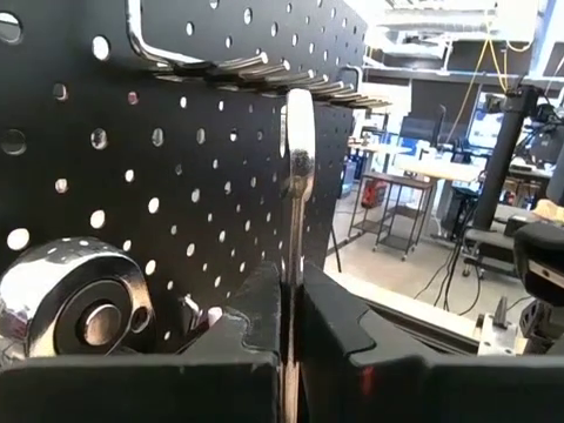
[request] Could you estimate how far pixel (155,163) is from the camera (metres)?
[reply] That's 0.137 m.
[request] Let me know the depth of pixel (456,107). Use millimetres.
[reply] Estimated at 5169 mm.
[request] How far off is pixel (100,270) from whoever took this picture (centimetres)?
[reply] It's about 9.2 cm away.
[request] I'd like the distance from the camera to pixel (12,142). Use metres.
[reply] Depth: 0.089 m.
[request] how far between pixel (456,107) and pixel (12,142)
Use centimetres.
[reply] Somewhere around 576.0 cm.
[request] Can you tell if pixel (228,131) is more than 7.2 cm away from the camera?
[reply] Yes
